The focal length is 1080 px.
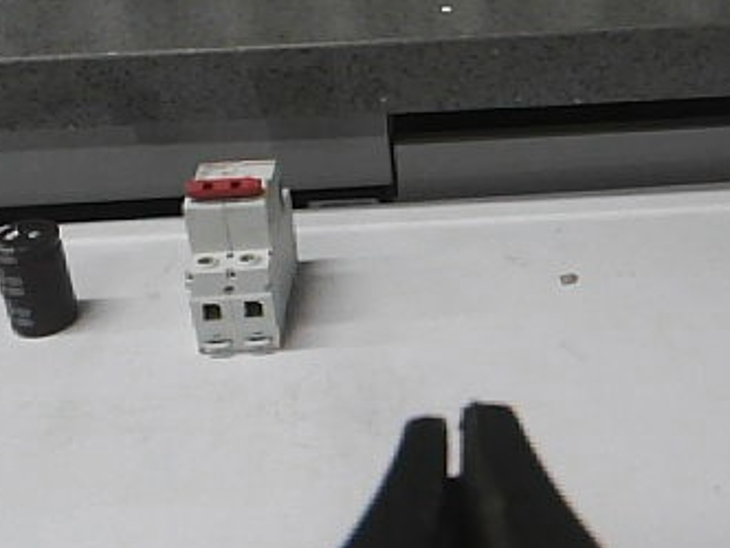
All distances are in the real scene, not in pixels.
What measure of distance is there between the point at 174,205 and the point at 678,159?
279mm

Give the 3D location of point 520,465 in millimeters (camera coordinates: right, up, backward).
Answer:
(14, -18, -100)

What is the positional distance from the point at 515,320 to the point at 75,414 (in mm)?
189

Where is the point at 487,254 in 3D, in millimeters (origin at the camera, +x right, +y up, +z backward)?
(61, 10, -536)

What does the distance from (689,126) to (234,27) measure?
0.822ft

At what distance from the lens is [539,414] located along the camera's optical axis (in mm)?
425

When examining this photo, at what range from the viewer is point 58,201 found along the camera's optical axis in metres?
0.609

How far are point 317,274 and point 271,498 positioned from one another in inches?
6.28

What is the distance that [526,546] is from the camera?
8.6cm

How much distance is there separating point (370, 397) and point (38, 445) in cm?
13.0

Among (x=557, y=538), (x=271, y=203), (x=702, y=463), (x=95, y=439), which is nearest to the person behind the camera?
(x=557, y=538)

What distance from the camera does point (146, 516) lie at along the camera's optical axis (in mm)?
399

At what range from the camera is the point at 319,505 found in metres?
0.394

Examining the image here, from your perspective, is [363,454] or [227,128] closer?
[363,454]

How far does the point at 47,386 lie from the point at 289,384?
103 mm

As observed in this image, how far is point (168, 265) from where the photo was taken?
55.8cm

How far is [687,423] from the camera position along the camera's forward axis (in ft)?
1.343

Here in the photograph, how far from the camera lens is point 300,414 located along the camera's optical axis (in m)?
0.441

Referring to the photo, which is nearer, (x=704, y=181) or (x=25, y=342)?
(x=25, y=342)

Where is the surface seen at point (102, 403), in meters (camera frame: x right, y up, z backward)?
(-0.107, -0.053, -0.461)

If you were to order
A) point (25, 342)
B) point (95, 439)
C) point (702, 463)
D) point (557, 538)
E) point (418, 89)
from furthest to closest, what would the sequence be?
point (418, 89)
point (25, 342)
point (95, 439)
point (702, 463)
point (557, 538)

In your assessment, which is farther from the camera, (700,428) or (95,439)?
(95,439)

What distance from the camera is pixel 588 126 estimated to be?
0.586 metres
